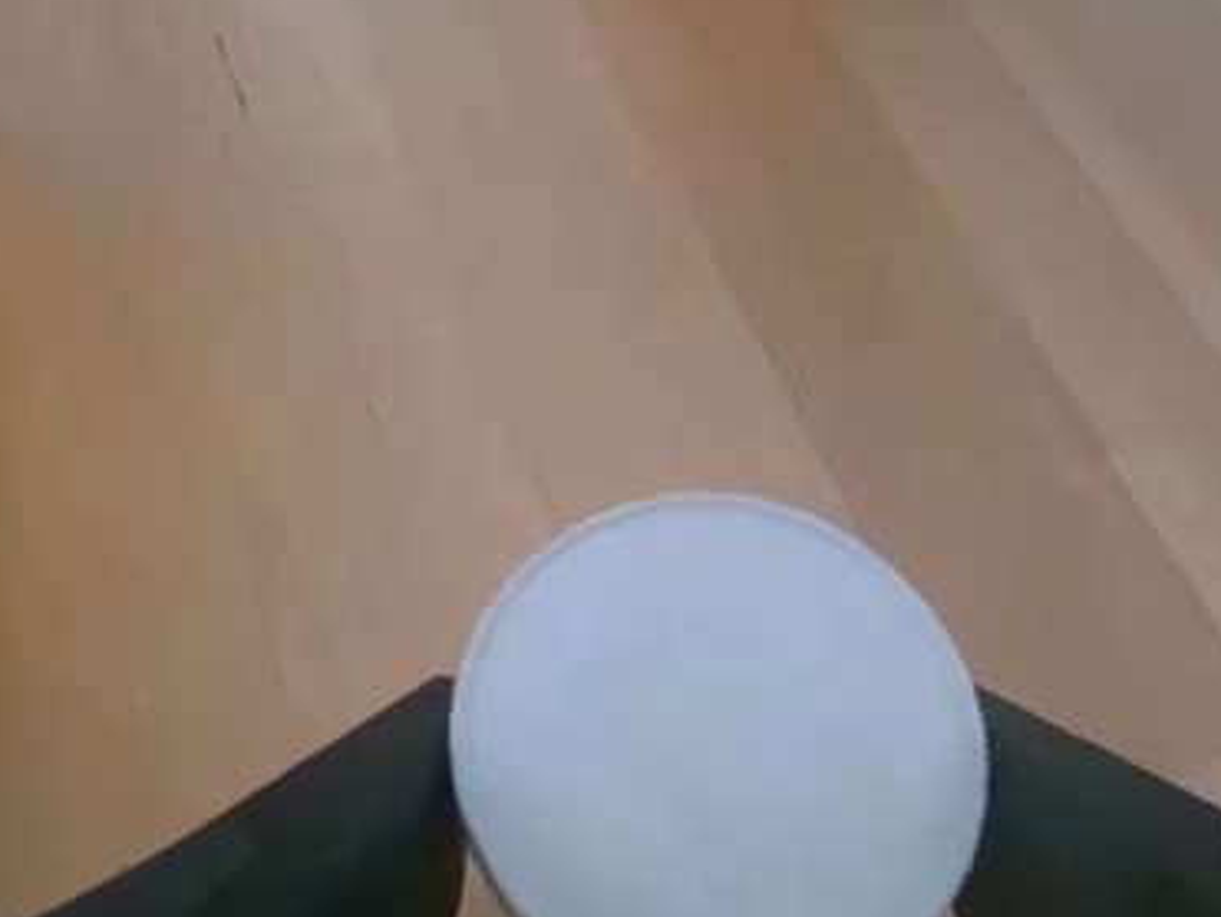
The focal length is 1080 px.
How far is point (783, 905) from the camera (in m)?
0.086
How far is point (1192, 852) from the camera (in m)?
0.069
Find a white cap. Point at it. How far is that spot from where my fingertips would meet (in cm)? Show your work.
Where the fingertips would meet: pixel (709, 753), depth: about 10.9 cm
White cap: pixel (717, 730), depth: about 9.2 cm
Ahead = object depth - fingertip depth = 9.2 - 10.9 = -1.7 cm
Right of the fingertips: about -0.1 cm
Down from the fingertips: about -0.5 cm
Distance = sqrt(ahead^2 + right^2 + down^2) = sqrt((-1.7)^2 + (-0.1)^2 + (-0.5)^2) = 1.8 cm
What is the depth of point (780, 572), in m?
0.099
